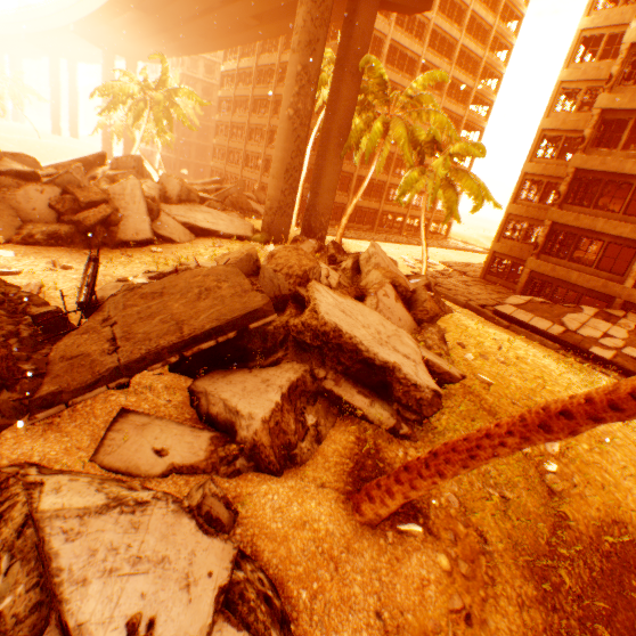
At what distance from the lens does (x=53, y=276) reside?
10386mm

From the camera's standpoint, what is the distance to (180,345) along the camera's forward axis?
564 cm

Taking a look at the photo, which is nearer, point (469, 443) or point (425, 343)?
point (469, 443)

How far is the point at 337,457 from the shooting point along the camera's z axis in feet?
19.5

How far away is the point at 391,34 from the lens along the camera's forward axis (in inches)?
1300

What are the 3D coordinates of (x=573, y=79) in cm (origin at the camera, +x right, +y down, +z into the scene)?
(1717, -1608, 2471)

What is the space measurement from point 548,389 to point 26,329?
12946mm

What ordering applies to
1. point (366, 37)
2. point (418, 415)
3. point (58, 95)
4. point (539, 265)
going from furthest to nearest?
point (58, 95), point (539, 265), point (366, 37), point (418, 415)

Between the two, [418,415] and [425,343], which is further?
[425,343]

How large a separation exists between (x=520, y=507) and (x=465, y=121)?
48.0 meters

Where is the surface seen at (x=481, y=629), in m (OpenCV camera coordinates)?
(2.23, 4.27, 5.13)

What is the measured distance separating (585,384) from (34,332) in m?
16.9

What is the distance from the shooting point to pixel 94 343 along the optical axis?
577 centimetres

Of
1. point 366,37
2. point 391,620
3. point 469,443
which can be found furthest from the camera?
point 366,37

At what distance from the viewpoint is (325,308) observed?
23.2 ft

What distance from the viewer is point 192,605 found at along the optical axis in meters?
3.09

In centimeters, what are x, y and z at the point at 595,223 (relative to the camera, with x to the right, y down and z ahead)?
(1511, -514, 2021)

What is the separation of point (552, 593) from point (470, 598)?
2263mm

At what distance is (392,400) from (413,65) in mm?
44852

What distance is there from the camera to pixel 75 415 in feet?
18.4

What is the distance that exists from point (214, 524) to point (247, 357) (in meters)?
3.84

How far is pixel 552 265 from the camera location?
864 inches

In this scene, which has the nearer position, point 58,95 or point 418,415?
point 418,415
